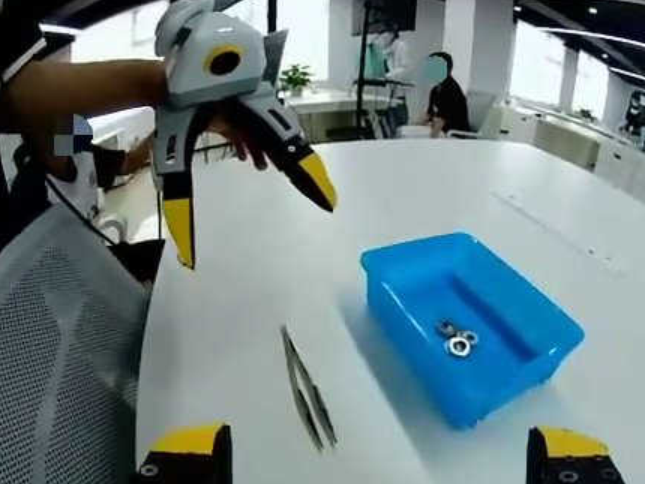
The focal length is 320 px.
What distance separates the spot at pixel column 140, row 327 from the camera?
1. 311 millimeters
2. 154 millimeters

1.

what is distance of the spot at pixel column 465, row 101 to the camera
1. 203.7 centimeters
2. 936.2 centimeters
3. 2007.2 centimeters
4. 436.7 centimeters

1.

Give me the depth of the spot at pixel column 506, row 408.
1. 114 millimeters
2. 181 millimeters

2.

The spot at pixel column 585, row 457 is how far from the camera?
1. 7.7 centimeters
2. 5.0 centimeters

2.

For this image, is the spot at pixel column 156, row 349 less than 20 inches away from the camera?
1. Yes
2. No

1.

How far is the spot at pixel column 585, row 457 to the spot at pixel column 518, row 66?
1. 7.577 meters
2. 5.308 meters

2.

